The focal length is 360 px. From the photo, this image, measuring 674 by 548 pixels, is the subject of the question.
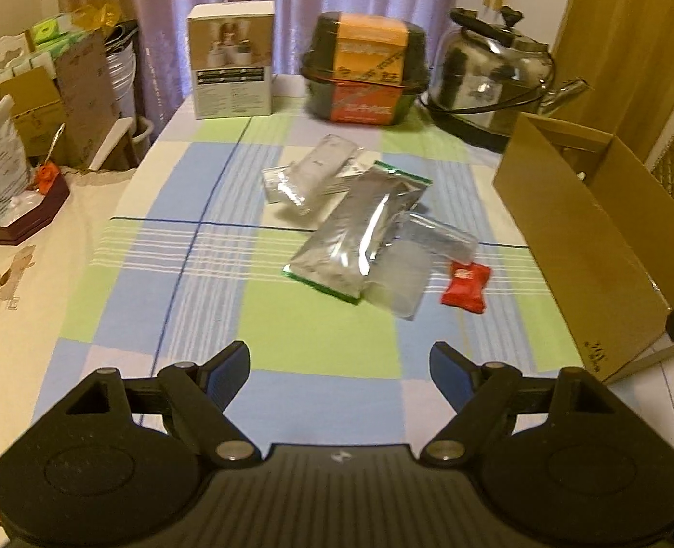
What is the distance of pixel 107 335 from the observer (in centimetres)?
28.9

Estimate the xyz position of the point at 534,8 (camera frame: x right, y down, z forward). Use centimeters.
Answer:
(49.5, -65.8, 61.1)

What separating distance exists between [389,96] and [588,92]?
1.906 ft

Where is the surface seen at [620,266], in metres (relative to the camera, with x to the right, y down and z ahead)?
(0.264, -0.004, 0.257)

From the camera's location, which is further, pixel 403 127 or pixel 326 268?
pixel 403 127

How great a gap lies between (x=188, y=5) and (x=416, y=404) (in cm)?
159.2

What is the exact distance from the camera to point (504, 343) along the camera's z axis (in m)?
0.327

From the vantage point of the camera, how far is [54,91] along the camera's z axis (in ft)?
2.228

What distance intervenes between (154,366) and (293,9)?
146.4 centimetres

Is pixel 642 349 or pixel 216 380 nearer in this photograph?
pixel 216 380

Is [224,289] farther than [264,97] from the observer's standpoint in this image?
No

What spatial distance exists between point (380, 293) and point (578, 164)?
0.409 meters

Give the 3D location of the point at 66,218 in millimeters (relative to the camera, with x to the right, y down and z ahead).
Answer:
(-700, -137, 728)

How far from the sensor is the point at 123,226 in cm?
37.5

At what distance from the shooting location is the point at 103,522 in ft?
0.121

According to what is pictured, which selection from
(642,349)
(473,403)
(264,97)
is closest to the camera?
(473,403)

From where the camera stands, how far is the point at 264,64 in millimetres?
474

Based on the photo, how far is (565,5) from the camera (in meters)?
0.492

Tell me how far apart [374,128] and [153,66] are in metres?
1.357

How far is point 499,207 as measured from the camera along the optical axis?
0.461 m

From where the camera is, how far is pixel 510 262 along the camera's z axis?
1.306 ft

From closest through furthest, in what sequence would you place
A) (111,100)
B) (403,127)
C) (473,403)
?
(473,403) < (403,127) < (111,100)

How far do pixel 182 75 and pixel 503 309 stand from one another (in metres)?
1.627
